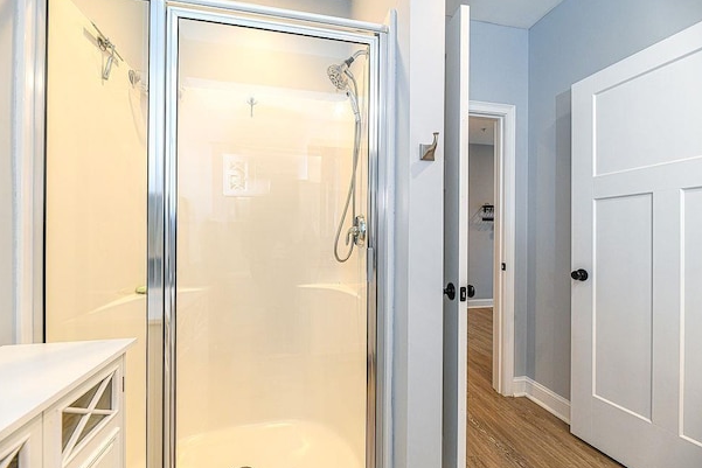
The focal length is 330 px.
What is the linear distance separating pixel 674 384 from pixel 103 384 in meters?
2.24

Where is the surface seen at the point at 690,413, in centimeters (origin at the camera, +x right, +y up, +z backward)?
(148, -78, -142)

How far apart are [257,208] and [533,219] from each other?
1.95 m

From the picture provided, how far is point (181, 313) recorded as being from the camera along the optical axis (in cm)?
144

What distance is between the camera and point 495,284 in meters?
2.50

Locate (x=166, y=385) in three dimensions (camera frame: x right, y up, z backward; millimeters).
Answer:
(-704, -579, -1227)

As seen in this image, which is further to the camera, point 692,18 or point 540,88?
point 540,88

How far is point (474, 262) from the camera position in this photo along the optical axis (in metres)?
5.47

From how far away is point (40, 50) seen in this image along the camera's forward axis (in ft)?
3.70

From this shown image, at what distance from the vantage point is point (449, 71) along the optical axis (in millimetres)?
1444

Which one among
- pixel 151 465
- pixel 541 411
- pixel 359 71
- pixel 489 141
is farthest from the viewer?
pixel 489 141

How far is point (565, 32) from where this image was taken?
214cm

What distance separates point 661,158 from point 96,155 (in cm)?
251

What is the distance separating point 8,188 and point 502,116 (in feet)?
8.87

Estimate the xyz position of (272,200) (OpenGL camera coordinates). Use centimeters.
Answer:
(-42, 18, -173)

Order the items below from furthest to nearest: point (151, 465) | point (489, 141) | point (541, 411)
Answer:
point (489, 141), point (541, 411), point (151, 465)

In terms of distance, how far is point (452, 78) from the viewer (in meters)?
1.40

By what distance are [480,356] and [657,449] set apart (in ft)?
5.48

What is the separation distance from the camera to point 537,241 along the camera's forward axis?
2358mm

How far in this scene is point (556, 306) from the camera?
7.25 feet

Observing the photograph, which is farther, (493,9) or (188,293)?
(493,9)

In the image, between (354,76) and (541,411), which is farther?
(541,411)

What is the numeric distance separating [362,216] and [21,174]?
1235 millimetres
